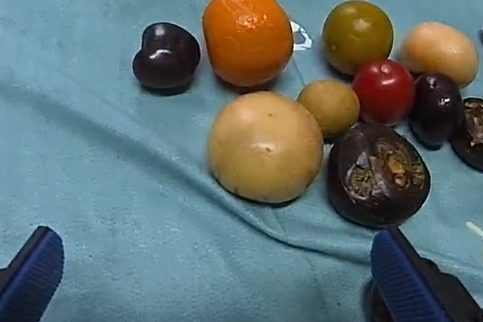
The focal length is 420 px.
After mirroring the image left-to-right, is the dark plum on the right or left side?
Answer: right
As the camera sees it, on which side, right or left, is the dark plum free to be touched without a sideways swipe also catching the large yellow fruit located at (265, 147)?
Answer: left
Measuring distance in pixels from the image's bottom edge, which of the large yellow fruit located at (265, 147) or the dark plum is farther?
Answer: the dark plum
